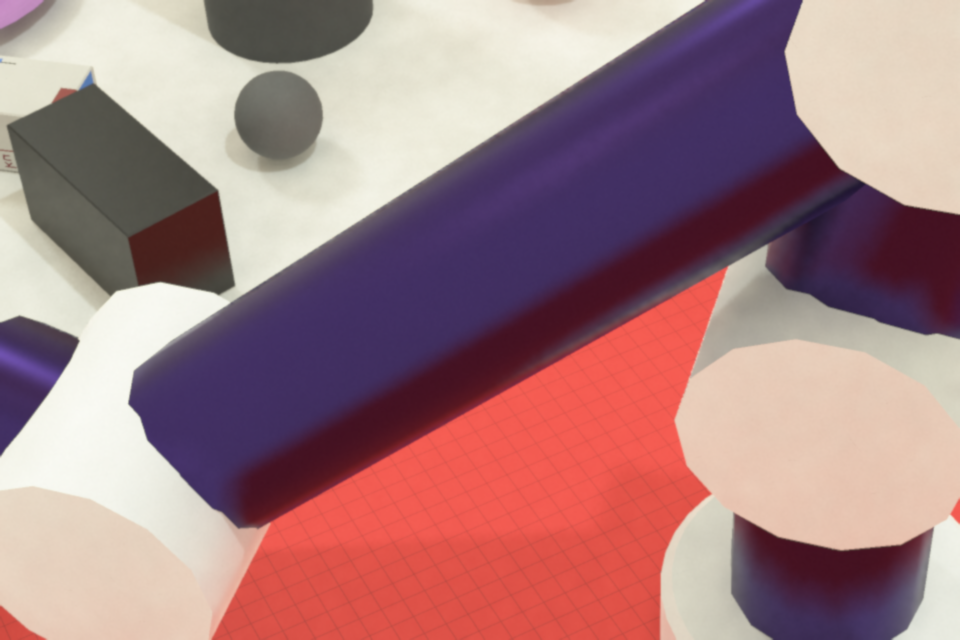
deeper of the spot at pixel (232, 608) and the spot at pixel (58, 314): spot at pixel (58, 314)
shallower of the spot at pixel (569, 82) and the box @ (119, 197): box @ (119, 197)
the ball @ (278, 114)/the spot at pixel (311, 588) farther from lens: ball @ (278, 114)
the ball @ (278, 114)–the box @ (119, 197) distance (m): 0.107
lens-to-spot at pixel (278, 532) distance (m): 0.846
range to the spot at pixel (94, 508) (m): 0.672
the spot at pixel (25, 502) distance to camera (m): 0.682
